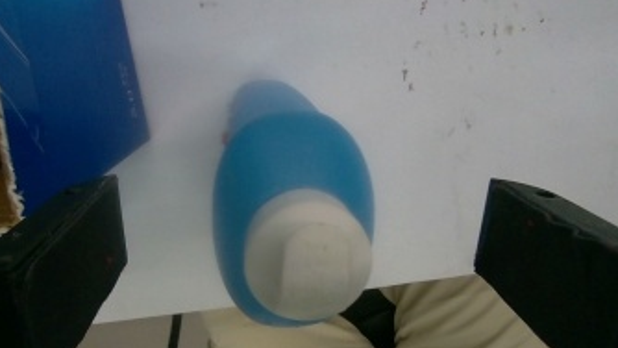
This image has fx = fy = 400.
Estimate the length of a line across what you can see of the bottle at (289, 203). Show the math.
Actual size ≈ 5.0 cm
Edges: (213, 203), (372, 203)
Size in the image = 372 - 213 = 159 px
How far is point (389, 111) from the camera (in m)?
0.283
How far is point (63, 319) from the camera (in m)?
0.072
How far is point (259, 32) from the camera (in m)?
0.264
